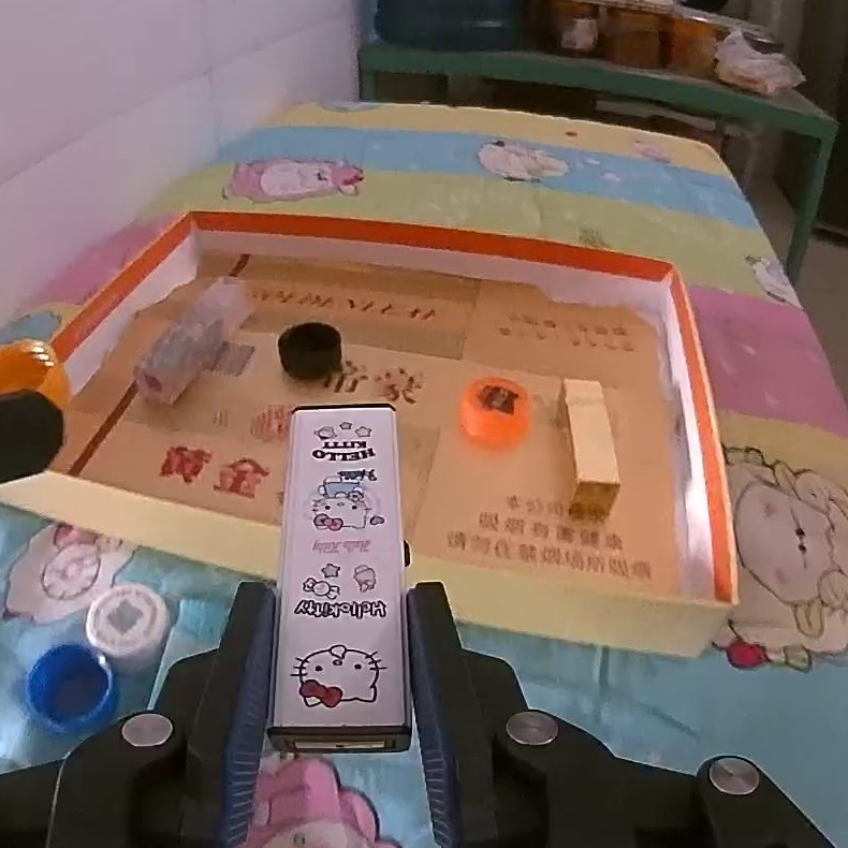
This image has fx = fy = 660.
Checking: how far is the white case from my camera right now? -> 108 mm
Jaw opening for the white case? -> 24 mm
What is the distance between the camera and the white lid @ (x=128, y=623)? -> 207 mm
